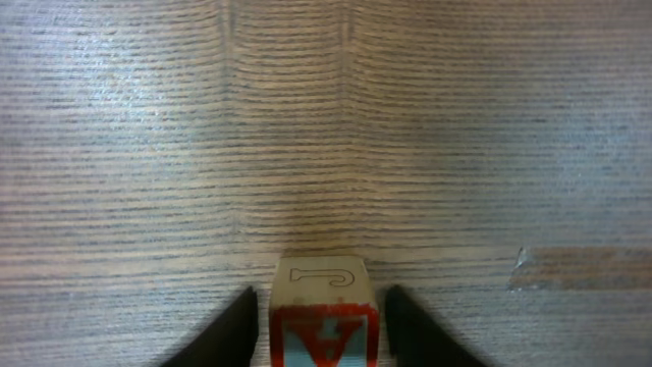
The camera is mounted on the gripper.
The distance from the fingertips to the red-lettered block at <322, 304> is 9 millimeters.
